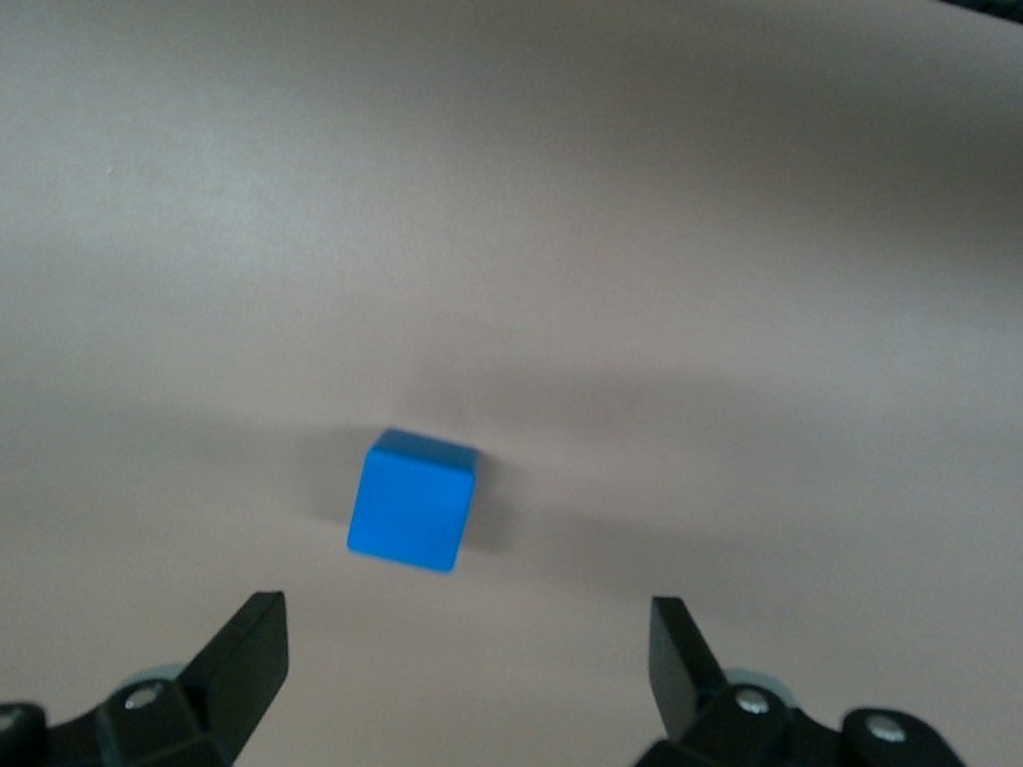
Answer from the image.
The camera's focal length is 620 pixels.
(1) Give me the depth of the bright blue matte cube.
Solution: 11.1 inches
(2) Jaw opening for the bright blue matte cube?
Solution: 2.0 inches
